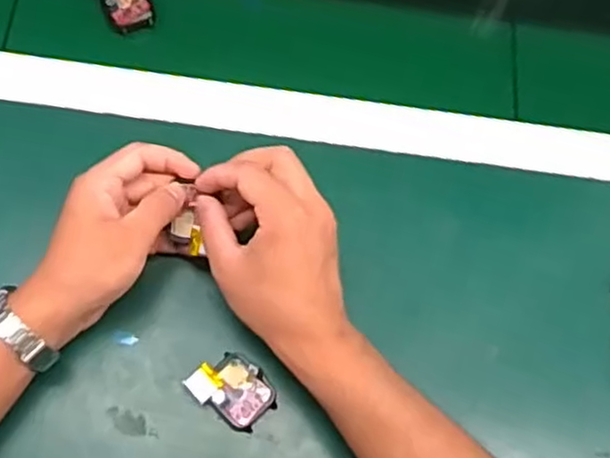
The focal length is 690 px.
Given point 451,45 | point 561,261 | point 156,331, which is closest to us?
point 156,331

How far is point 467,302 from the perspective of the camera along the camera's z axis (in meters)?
0.497

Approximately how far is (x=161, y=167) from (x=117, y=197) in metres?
0.035

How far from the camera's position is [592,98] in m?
0.615

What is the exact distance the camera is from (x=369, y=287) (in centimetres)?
50.2

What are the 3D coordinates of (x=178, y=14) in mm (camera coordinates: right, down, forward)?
(-105, -175, 572)

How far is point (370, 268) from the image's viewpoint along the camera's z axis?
1.662 ft

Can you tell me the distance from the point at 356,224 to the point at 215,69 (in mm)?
193

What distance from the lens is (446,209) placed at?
1.706 feet

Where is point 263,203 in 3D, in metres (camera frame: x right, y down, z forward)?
(-0.025, -0.015, 0.407)

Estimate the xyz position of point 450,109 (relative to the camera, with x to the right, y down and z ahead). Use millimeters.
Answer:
(120, -100, 606)

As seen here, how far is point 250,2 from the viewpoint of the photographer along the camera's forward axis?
586 mm

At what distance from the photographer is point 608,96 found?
61.0 cm

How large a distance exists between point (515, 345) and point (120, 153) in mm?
295

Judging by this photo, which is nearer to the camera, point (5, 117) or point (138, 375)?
point (138, 375)

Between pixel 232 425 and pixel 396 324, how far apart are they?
135mm

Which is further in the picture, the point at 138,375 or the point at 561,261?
the point at 561,261

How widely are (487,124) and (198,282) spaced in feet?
0.883

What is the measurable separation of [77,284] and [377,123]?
1.009ft

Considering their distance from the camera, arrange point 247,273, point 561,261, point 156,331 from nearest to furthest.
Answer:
1. point 247,273
2. point 156,331
3. point 561,261

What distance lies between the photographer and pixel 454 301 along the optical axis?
0.497m

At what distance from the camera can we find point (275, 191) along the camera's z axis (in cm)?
41.0

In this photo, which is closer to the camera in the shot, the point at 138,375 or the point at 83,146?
the point at 138,375
